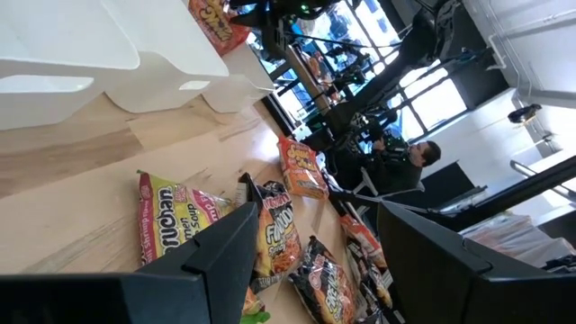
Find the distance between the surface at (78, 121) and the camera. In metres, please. The surface at (78, 121) sits about 0.249 m away.
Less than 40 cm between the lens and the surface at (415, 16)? No
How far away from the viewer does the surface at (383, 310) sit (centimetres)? I'd estimate 62.5 cm.
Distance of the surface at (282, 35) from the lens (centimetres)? Roughly 45.2 cm from the viewpoint.
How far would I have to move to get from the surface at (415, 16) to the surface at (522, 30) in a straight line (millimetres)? It's about 2685 mm.
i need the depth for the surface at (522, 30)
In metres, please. I'd say 2.446 m.
